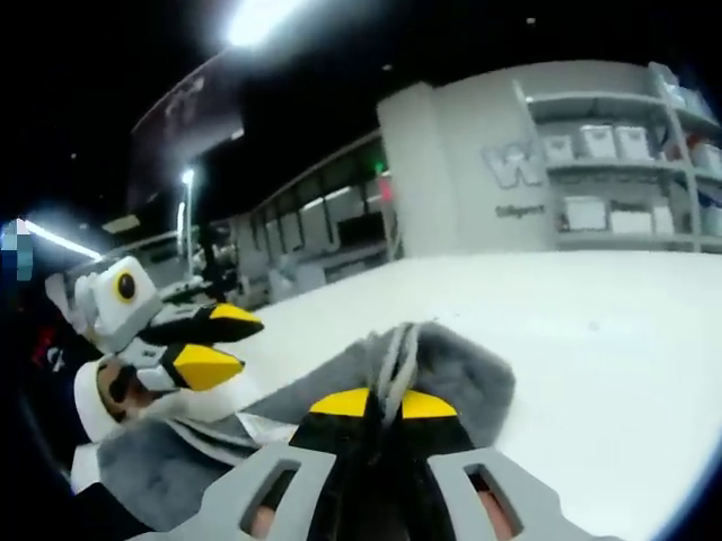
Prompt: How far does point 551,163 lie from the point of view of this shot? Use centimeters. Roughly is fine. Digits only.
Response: 137

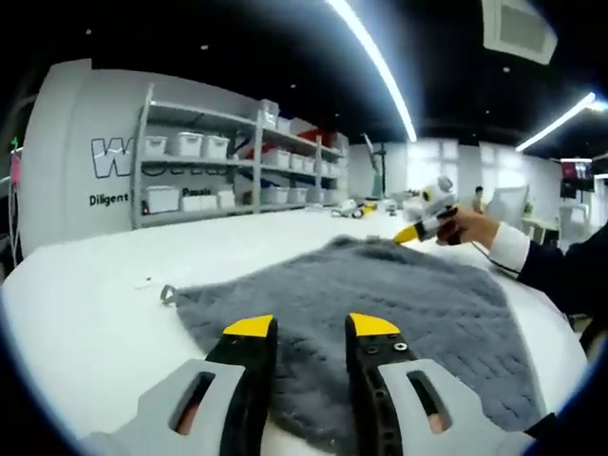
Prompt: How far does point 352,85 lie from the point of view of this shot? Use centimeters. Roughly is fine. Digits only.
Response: 297

